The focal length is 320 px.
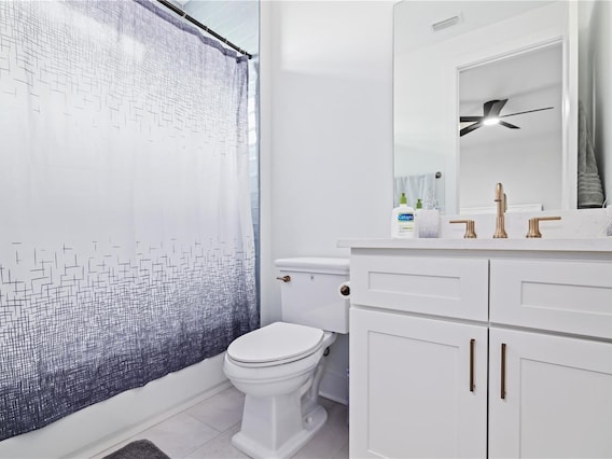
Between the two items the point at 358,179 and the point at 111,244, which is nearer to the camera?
the point at 111,244

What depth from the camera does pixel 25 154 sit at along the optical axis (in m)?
1.10

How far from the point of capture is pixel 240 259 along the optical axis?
1874mm

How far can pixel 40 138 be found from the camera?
3.71ft

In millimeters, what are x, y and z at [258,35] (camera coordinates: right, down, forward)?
(-301, -1211, 2016)

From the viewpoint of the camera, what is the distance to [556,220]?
1249 mm

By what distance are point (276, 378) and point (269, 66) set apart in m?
1.85

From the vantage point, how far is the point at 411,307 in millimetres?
1016

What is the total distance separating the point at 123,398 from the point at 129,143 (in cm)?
110

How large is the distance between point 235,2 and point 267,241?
5.02 feet

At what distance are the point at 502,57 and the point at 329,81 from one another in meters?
0.84

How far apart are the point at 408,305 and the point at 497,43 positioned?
1.19 m

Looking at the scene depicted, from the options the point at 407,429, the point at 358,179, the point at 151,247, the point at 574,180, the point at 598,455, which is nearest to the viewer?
the point at 598,455

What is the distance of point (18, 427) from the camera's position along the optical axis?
1.07 meters

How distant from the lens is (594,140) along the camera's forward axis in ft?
4.01

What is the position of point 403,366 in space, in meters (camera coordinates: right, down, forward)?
(0.30, 0.43, 1.02)

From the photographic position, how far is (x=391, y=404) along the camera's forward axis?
1.04 meters

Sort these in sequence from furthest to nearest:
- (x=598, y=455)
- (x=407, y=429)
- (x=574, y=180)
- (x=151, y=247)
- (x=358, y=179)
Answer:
1. (x=358, y=179)
2. (x=151, y=247)
3. (x=574, y=180)
4. (x=407, y=429)
5. (x=598, y=455)

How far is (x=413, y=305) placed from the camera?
3.32 feet

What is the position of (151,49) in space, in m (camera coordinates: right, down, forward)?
(-0.71, -0.82, 1.47)

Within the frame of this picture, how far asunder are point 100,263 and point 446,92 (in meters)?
1.67

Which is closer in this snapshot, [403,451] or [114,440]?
[403,451]

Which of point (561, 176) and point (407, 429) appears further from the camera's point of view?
point (561, 176)
